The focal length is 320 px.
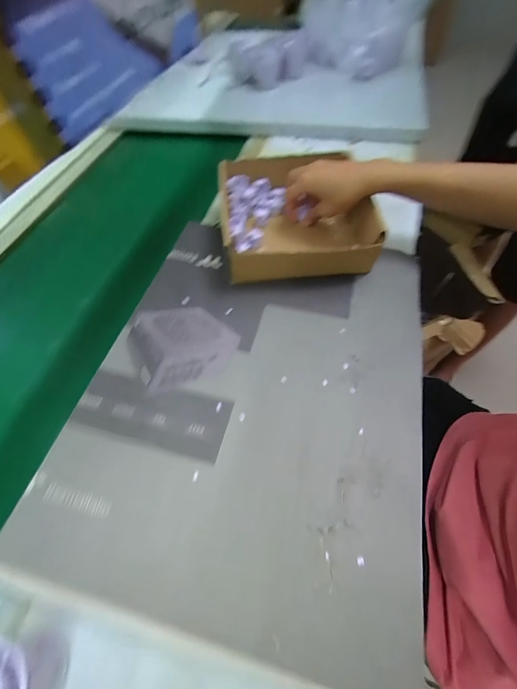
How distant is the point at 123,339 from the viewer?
1.307 ft

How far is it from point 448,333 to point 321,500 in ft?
2.226

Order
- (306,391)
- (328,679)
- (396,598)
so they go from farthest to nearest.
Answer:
(306,391), (396,598), (328,679)

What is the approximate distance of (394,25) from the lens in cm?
65.4

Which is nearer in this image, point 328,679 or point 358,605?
point 328,679

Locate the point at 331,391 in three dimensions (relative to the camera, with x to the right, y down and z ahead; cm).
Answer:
(8.3, 5.4, 35.9)

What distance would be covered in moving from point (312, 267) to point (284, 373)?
153 mm

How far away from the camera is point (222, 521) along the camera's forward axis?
0.300m

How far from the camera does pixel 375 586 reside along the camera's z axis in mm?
261

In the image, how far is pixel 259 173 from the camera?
0.514 m

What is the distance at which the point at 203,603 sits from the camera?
0.260 meters

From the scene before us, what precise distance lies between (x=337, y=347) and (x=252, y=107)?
73.4 cm

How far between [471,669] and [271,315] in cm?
41.0

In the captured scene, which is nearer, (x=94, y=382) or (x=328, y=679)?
(x=328, y=679)

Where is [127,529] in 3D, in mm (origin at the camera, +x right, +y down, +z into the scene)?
(-121, 170, 290)

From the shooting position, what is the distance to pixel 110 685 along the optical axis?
0.236 meters

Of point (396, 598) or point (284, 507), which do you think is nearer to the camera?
point (396, 598)

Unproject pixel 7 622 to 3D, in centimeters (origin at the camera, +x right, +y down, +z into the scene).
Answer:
(-20.6, 22.8, 25.9)

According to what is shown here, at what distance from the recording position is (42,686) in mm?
232

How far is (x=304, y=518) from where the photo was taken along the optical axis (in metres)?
0.302

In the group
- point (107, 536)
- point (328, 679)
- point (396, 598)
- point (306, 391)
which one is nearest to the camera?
point (328, 679)

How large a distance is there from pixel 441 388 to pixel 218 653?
1.670ft

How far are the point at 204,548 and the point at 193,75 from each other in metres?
0.915
